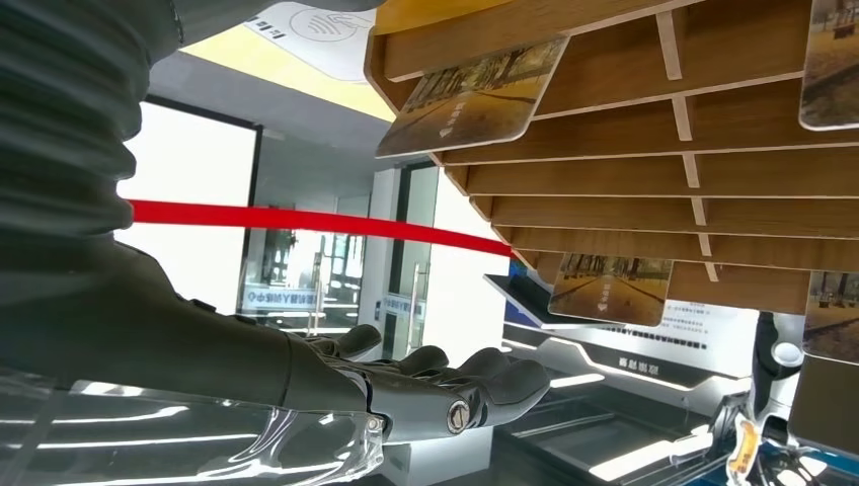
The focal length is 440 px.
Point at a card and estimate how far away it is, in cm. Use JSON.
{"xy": [610, 288], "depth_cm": 20.9}
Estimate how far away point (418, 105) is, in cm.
13.8
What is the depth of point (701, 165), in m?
0.152
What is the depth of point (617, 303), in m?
0.204
